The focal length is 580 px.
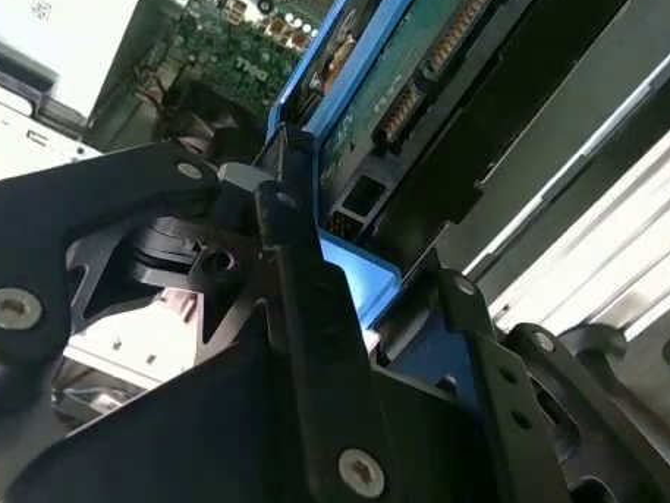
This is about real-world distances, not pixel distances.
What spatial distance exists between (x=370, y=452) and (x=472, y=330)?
0.050m

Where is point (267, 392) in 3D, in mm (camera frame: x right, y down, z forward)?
(-9, 19, 78)

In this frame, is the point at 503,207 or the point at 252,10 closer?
the point at 503,207

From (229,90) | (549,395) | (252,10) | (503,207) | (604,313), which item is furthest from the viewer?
(604,313)

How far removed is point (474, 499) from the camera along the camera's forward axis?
78 millimetres

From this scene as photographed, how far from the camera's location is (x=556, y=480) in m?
0.081

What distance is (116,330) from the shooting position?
624mm

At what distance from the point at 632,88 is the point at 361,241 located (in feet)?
0.754

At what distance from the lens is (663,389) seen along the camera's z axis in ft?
6.220

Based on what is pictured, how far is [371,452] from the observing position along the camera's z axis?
0.225 ft

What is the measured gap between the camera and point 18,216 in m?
0.078

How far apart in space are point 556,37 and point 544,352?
0.061 meters

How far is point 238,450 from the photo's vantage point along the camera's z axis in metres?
0.069

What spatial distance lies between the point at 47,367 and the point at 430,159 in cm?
8.6

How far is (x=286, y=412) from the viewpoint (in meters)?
0.071

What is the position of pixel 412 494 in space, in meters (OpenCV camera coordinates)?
(0.009, 0.030, 0.073)

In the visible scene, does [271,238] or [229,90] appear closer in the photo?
[271,238]

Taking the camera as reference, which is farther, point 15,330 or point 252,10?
point 252,10

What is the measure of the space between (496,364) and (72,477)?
68 mm

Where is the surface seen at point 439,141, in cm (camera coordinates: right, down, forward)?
(2.2, -2.3, 12.2)

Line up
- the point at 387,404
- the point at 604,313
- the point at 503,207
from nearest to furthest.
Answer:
the point at 387,404, the point at 503,207, the point at 604,313

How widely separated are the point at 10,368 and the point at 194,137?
0.310 m

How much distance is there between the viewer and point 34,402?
0.067m
